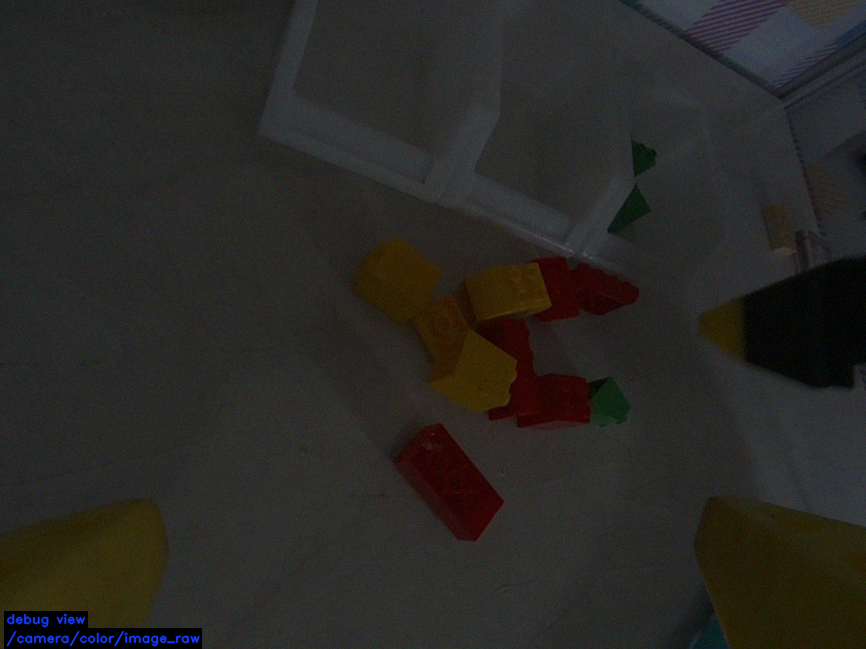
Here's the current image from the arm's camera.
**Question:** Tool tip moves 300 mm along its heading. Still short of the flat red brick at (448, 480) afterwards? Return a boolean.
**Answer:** False

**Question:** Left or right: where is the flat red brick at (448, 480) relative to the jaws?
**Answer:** Right

